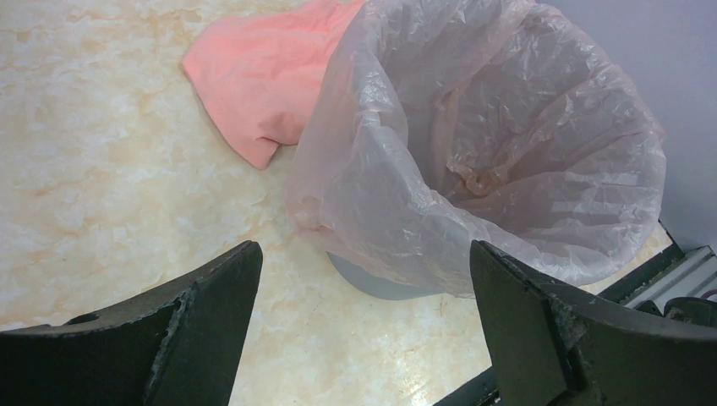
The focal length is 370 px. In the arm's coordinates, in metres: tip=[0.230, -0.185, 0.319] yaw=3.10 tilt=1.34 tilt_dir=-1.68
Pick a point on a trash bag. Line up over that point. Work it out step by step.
Trash bag: at (484, 134)
Where the gripper would land: (288, 335)
Offset right in the picture: about 0.185 m
Offset up in the picture: about 0.208 m
Picture right, in the arm's axes = (cos(yaw), sin(yaw)) = (cos(3.10), sin(3.10)) = (-0.999, 0.042)
Picture up, in the arm's axes = (-sin(yaw), cos(yaw)) = (-0.042, -0.999)
Move = offset right * picture right + offset up * picture up = 0.185 * (-0.999, 0.042) + 0.208 * (-0.042, -0.999) = (-0.194, -0.200) m
New position = tip + move = (0.230, -0.185) + (-0.194, -0.200) = (0.036, -0.385) m
Distance to move = sqrt((-0.194)^2 + (-0.200)^2) = 0.279 m
Lined up before moving (within 0.02 m)? 0.279 >= 0.02, so no
